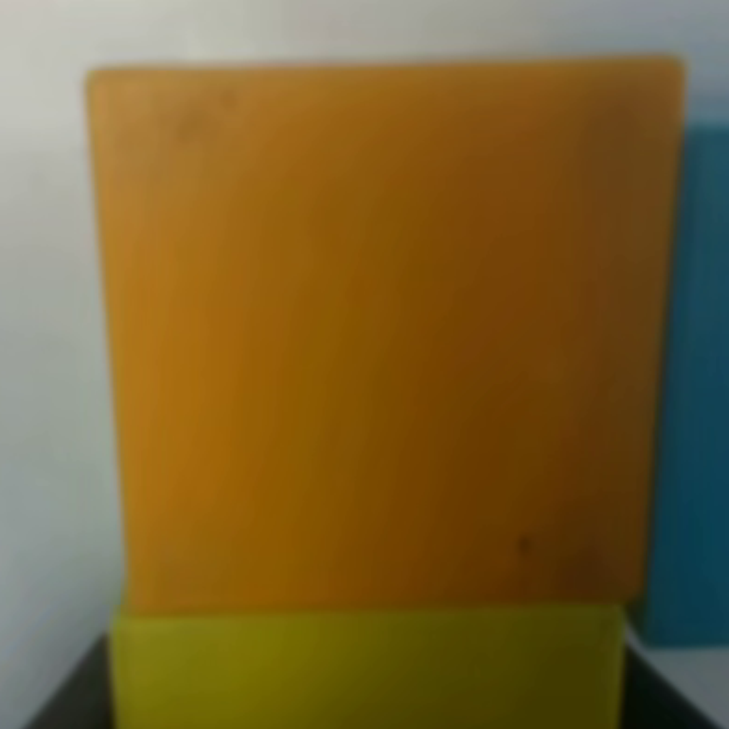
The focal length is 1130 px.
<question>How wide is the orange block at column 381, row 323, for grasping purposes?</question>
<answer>4.7 cm</answer>
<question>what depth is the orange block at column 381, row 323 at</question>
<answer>9.7 cm</answer>
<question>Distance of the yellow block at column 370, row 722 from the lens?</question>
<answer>10.9 cm</answer>
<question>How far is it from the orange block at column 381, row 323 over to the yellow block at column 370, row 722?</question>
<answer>4.0 cm</answer>
